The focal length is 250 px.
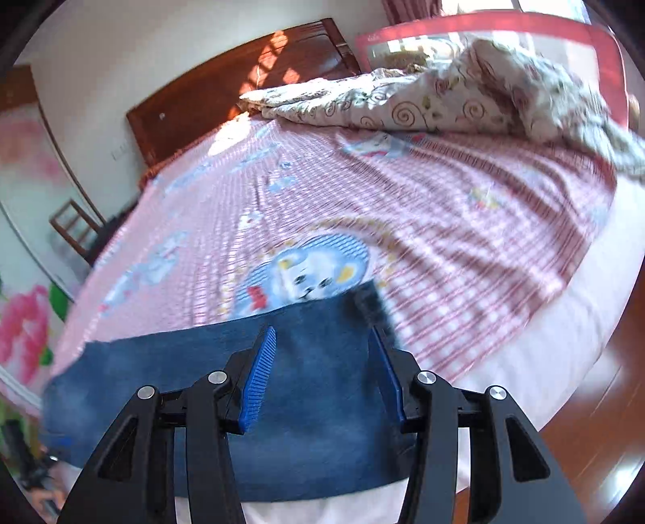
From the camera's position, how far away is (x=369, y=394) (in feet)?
0.492

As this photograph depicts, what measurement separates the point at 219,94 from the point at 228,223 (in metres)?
1.593

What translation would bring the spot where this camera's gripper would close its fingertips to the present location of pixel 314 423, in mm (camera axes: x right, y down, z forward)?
(-7, 68, 18)

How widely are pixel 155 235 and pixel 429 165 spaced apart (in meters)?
0.640

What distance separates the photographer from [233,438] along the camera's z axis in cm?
15.2

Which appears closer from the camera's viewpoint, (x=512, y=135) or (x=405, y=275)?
(x=405, y=275)

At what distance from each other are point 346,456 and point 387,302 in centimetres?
12.5

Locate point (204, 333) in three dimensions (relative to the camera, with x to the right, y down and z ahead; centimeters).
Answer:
(-12.4, 6.5, 23.3)

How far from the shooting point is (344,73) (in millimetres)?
1412

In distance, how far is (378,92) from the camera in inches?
18.13

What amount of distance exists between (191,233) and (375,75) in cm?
112.6

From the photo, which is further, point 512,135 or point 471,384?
point 512,135

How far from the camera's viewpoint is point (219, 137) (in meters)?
1.101

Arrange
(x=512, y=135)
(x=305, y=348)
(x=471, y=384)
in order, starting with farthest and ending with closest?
(x=512, y=135) > (x=305, y=348) > (x=471, y=384)

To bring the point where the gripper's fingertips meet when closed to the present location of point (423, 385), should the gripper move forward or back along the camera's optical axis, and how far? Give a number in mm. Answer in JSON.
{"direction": "back", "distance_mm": 62}

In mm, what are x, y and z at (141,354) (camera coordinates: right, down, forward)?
(-232, 106, 243)

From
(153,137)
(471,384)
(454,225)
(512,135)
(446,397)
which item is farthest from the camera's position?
(153,137)

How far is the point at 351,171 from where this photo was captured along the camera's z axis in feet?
1.259

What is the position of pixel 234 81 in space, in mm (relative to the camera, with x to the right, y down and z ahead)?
(-627, -1343, 1315)

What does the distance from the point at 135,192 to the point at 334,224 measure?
2.125 m

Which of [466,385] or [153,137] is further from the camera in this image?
[153,137]

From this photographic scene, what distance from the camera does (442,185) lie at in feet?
0.901

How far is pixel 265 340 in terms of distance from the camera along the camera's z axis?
0.101 meters

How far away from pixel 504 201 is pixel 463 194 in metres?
0.052

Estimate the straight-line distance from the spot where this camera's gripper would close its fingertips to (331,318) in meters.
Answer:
0.069

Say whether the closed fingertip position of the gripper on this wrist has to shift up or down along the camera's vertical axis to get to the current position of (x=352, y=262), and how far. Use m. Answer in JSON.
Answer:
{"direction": "up", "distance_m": 0.044}

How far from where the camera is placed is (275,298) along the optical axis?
246 mm
